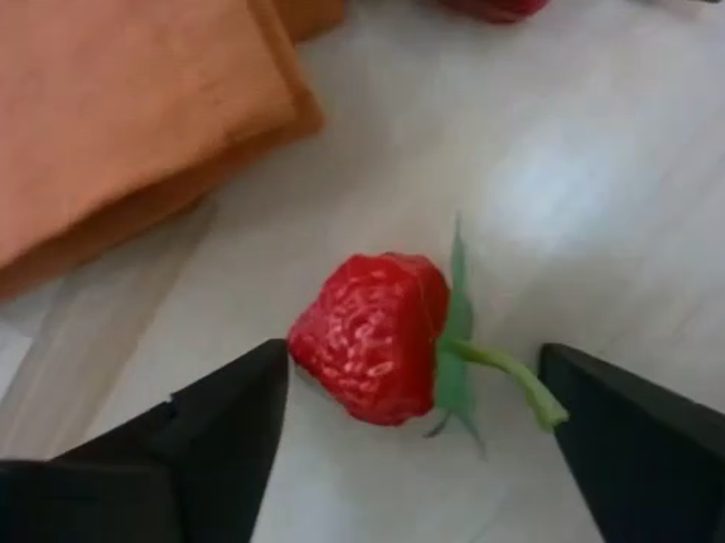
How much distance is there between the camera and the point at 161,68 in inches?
3.31

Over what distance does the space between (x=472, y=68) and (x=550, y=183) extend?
0.03m

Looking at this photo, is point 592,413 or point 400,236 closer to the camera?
point 592,413

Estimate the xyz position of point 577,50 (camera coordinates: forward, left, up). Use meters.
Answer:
(0.096, -0.043, 0.044)

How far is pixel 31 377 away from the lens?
11.9 centimetres

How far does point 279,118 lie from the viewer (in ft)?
0.28

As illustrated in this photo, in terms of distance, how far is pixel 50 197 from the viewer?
9.3 centimetres

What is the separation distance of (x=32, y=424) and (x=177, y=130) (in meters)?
0.09

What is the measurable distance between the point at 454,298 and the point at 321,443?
4.7cm

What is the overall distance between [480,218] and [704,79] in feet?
0.17

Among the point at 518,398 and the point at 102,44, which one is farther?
the point at 518,398

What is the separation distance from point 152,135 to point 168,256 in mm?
33

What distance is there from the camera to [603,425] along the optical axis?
81 mm

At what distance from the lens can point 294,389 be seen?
114 millimetres

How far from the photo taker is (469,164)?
0.334ft

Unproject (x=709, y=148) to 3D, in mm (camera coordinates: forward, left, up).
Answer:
(98, -71, 25)

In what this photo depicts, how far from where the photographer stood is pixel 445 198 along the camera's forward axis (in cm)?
10.4

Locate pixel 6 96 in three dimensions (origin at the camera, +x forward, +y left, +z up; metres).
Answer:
(0.092, 0.066, 0.033)

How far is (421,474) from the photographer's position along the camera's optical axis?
0.12m

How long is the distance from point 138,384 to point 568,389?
0.10 metres
